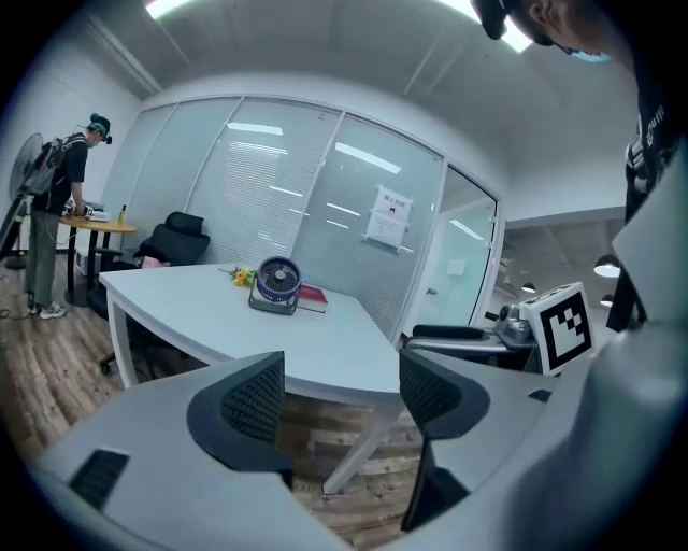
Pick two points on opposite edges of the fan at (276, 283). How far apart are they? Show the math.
Real size ≈ 15.3 cm
Endpoints: (254, 279), (299, 289)
Size in the image = √((299 − 254)² + (289 − 279)²) = 46 px
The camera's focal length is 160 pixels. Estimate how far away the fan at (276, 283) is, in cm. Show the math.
Distance = focal length × real size ÷ size in the image = 160 × 15.3 ÷ 46 = 53.2 cm
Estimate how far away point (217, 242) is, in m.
1.148
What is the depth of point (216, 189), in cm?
109.6
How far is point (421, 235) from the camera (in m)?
1.392
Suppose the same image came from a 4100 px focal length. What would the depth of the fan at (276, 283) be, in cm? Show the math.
Distance = focal length × real size ÷ size in the image = 4100 × 15.3 ÷ 46 = 1363.7 cm
